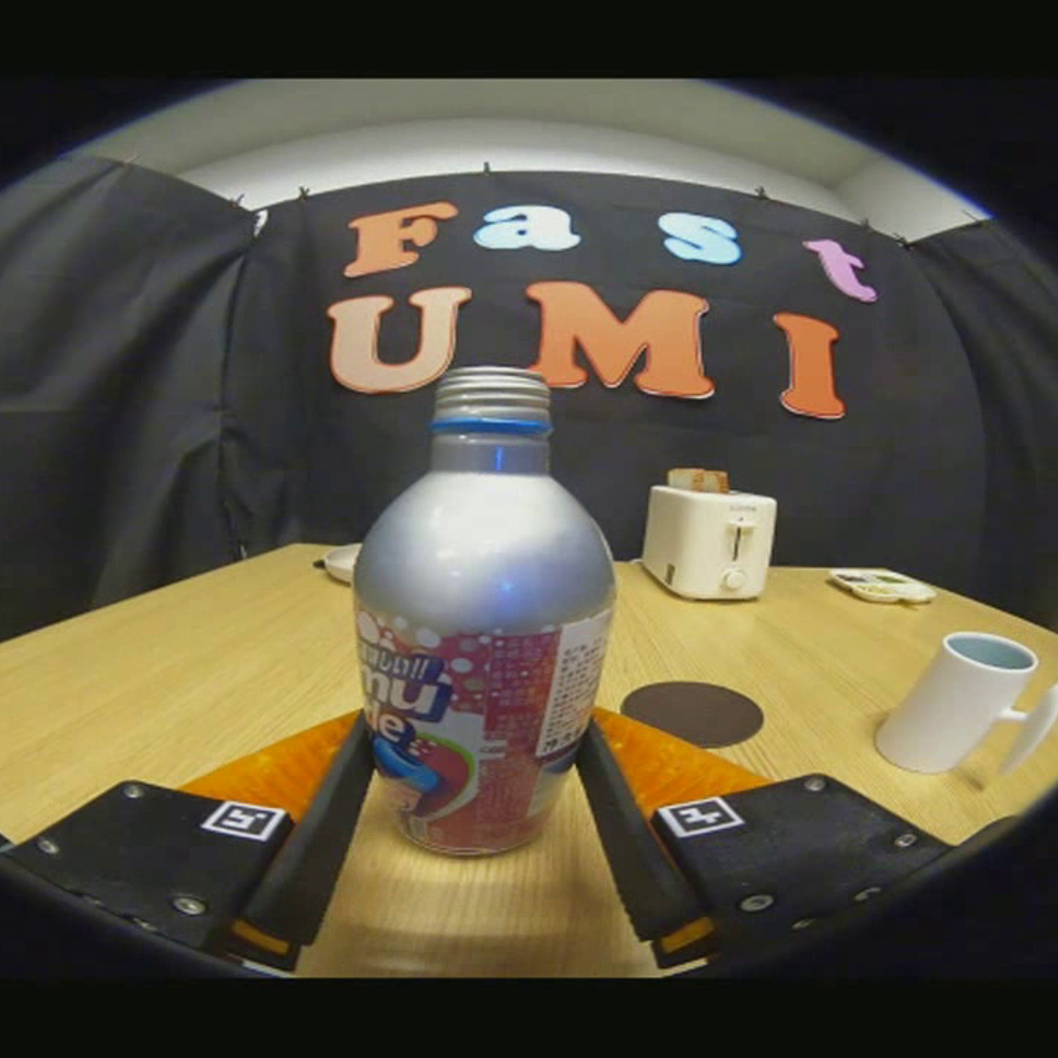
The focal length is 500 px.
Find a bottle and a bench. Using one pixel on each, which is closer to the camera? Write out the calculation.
Bottle: pixel (481, 647), depth ≈ 9.7 cm
Bench: pixel (125, 691), depth ≈ 24.0 cm
Depths: 9.7 < 24.0
Closer to the camera: bottle
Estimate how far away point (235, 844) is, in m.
0.061
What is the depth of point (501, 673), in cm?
9.9
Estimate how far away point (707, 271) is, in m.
0.652
